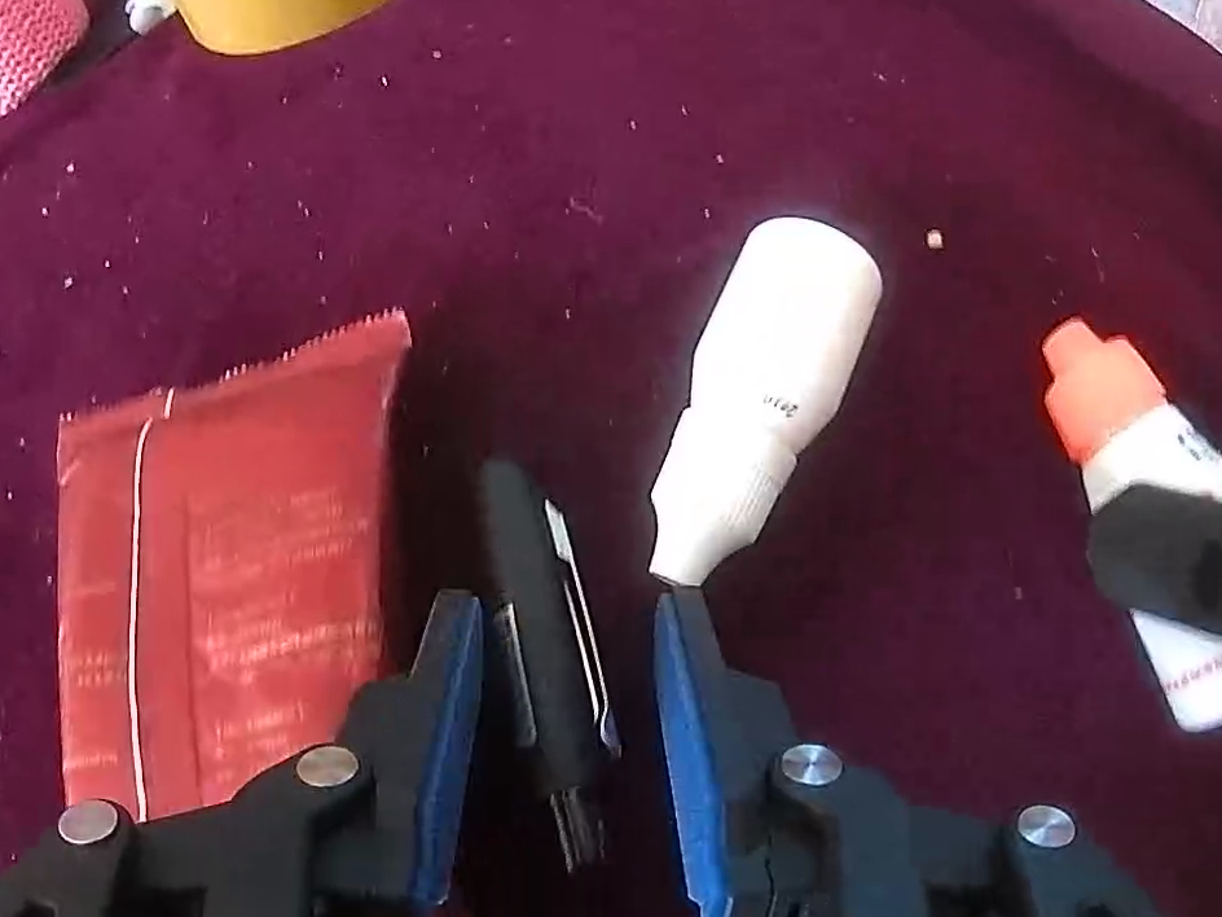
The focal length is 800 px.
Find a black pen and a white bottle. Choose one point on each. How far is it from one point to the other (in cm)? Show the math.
Black pen: pixel (537, 562), depth ≈ 12.6 cm
White bottle: pixel (769, 394), depth ≈ 11.8 cm
Gap in the image plane ≈ 4.4 cm
Depth gap = 12.6 - 11.8 = 0.8 cm
Distance = √(gap in the image plane² + depth gap²) = √(4.4² + 0.8²) = 4.5 cm
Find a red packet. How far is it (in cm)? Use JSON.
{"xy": [225, 562], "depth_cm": 12.1}
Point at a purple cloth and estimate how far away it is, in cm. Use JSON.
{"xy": [685, 57], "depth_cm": 19.3}
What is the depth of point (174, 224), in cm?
19.8
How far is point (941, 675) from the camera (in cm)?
11.2
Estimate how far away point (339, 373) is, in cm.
14.3
